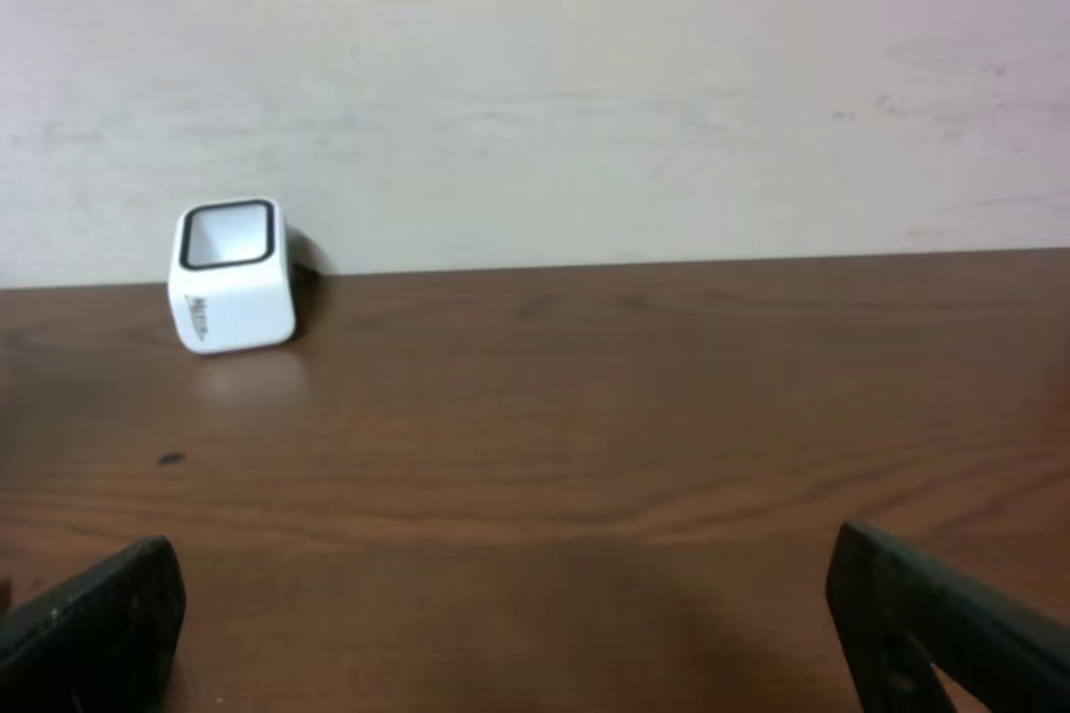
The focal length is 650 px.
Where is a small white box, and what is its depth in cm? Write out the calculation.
Pixel: (228, 270)
Endpoints: (169, 283), (287, 269)
Span in the image = sqrt((287 - 169)**2 + (283 - 269)**2) = 119 px
Actual span ~ 8.5 cm
Depth = focal length * actual span / span in the image = 650 * 8.5 / 119 = 46.4 cm
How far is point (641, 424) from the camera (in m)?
0.39
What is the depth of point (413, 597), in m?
0.29
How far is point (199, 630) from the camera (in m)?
0.28
